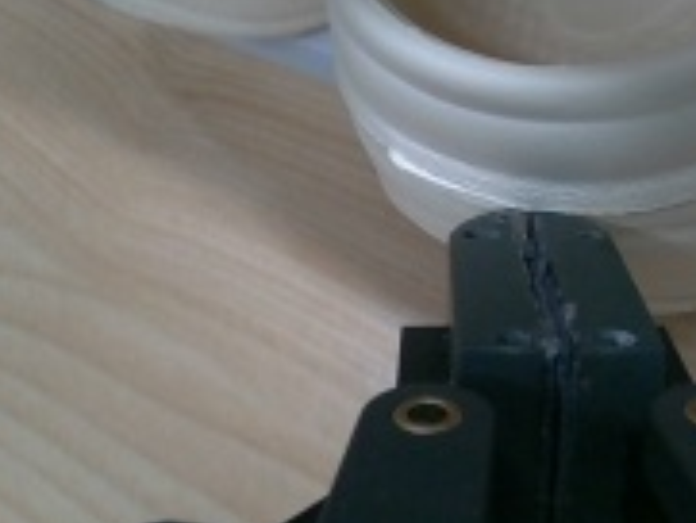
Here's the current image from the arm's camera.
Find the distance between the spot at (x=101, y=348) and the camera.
17.9 centimetres.
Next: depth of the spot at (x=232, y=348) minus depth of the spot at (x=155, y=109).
-3.5 centimetres.
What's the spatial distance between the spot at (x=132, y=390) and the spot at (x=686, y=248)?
11.3 centimetres.
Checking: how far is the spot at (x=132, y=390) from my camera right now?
17.2 centimetres.
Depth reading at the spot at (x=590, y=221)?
10.0 centimetres.
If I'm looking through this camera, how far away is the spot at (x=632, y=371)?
7.4 centimetres.
